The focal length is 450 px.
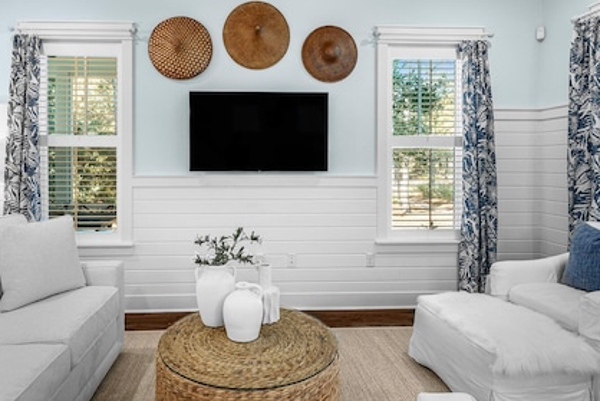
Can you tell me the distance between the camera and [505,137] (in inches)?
154

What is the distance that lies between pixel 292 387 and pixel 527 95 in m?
3.33

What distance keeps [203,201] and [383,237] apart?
1.50 meters

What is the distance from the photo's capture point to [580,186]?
10.8ft

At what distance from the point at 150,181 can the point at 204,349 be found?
194cm

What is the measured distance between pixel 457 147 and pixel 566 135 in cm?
78

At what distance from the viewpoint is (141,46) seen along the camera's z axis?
11.1ft

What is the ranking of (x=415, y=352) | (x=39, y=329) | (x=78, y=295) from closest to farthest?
1. (x=39, y=329)
2. (x=78, y=295)
3. (x=415, y=352)

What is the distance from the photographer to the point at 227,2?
11.3ft

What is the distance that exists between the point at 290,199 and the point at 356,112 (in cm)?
89

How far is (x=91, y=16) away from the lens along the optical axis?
3.33m

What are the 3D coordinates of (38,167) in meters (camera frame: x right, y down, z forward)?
(-2.03, -0.26, 3.30)

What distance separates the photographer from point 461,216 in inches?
150

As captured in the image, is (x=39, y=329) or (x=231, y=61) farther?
(x=231, y=61)

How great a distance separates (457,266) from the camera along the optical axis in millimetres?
3896

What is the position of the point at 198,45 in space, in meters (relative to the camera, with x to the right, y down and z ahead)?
(-0.80, -1.23, 3.40)

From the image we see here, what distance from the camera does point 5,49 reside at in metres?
3.29

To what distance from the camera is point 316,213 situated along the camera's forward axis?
3691 mm

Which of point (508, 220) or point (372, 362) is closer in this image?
point (372, 362)

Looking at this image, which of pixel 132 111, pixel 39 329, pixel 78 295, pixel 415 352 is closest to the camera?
pixel 39 329

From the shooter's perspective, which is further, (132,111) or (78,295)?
(132,111)

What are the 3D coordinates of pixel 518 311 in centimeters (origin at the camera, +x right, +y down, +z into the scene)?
(115, 57, 257)

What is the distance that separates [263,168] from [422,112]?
55.9 inches
